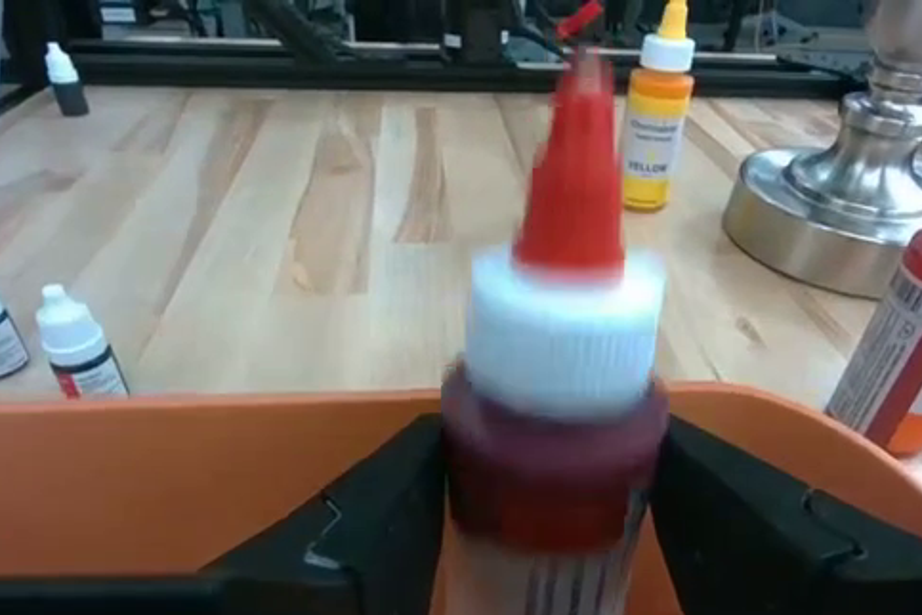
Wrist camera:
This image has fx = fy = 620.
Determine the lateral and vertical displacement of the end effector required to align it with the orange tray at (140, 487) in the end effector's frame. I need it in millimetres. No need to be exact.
left: 77 mm, down: 10 mm
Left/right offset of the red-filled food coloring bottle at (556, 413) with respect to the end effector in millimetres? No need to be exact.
left: 3 mm
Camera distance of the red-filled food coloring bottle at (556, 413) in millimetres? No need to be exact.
84 mm
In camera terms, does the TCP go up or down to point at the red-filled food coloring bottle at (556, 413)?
up
